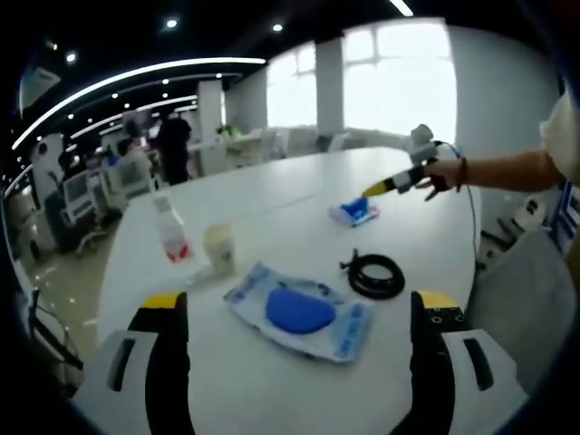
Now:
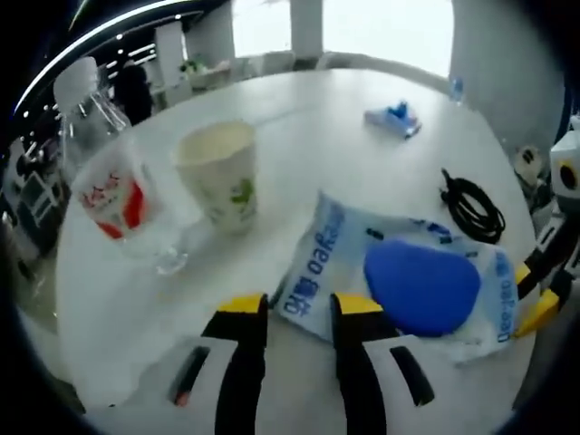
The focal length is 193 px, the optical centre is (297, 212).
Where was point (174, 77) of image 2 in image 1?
[211, 136]
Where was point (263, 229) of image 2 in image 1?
[235, 274]
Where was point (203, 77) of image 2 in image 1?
[236, 143]
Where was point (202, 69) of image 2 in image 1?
[236, 134]
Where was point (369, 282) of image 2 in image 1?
[268, 302]
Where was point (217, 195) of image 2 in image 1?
[217, 255]
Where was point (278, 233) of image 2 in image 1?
[241, 277]
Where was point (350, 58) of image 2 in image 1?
[365, 136]
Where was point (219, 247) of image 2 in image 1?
[215, 278]
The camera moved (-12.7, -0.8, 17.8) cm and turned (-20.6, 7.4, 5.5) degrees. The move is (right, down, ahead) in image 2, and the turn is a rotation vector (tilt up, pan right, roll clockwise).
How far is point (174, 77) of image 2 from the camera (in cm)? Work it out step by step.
In image 1: (211, 136)
Lens distortion: too large to triangulate
Depth ≈ 323.2 cm
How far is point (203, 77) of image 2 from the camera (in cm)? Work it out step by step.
In image 1: (236, 143)
Lens distortion: too large to triangulate
Depth ≈ 216.2 cm
